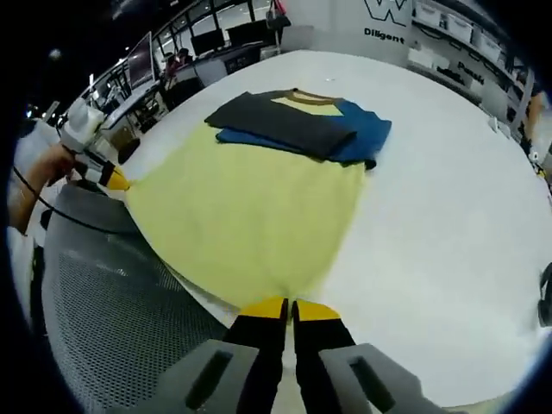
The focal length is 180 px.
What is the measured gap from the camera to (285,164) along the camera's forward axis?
0.807 ft

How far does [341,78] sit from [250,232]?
543 millimetres

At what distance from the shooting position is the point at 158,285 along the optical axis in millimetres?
183

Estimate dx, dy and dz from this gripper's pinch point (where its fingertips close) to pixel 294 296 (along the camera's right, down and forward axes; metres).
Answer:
(-0.003, 0.021, 0.033)

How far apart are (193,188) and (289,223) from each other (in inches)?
6.33

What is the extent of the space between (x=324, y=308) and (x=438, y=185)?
0.831 ft

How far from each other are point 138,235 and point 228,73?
2226 millimetres

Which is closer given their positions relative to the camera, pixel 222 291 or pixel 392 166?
pixel 222 291

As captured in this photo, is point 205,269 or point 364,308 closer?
point 364,308

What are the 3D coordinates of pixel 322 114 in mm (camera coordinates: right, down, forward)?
(68, -191, 299)

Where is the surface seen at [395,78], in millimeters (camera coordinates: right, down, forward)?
(418, -527, 448)

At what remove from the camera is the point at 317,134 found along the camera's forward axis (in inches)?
10.40

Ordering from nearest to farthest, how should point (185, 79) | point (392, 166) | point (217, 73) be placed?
point (392, 166), point (217, 73), point (185, 79)

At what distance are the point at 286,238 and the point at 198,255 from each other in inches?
4.17

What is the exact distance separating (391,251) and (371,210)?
5.3 centimetres

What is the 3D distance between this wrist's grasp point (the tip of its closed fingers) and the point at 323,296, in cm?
4.4

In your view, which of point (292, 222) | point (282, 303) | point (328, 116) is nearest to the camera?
point (282, 303)

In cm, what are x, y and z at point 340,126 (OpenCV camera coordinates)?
(9.2, -15.1, 27.1)

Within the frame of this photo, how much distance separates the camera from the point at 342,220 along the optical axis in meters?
0.19

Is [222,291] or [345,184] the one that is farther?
[345,184]

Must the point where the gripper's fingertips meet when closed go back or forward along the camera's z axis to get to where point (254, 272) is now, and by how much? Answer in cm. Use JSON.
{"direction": "forward", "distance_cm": 4.7}

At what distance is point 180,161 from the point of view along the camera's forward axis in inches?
11.54

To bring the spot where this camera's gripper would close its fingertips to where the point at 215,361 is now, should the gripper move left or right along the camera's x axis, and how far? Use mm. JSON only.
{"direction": "left", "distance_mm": 37}

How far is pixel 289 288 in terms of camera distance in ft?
0.54

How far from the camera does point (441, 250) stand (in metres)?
0.16

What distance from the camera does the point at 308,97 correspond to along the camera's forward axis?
1.147ft

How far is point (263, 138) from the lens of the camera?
0.922 feet
